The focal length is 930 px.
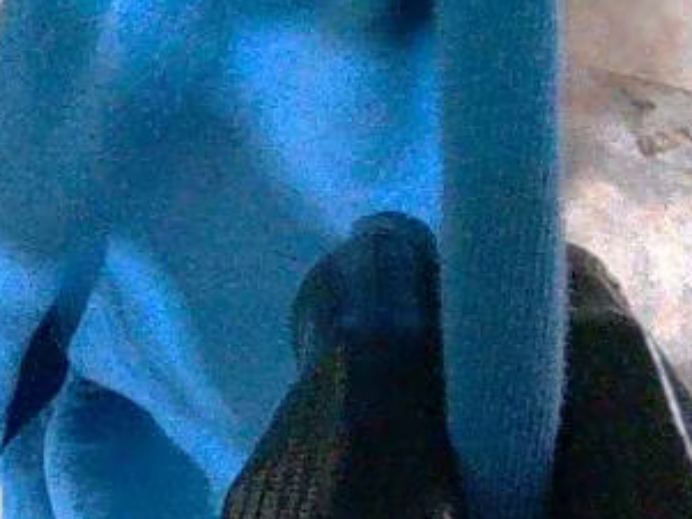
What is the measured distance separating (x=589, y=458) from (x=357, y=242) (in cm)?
3.1

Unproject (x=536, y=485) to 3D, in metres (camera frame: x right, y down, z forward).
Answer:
(0.013, 0.015, 0.063)

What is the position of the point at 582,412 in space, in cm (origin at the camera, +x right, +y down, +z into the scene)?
(1.7, 1.1, 6.4)

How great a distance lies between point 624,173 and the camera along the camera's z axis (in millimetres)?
898

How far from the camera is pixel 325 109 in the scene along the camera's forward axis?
0.334 feet

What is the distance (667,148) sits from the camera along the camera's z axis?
3.019 ft

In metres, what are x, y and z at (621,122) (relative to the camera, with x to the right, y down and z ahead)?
(0.275, -0.136, 0.911)

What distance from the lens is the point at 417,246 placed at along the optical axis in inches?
3.23

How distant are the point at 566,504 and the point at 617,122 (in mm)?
900

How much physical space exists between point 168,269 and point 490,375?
73 millimetres

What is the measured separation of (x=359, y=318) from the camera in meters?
0.073

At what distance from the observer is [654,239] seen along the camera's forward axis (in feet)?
2.924

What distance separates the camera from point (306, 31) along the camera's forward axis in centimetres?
10.0

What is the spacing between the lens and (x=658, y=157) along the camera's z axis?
91.5 centimetres

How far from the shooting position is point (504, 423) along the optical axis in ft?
0.208

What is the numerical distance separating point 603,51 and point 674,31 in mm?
95

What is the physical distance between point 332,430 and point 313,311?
0.020m
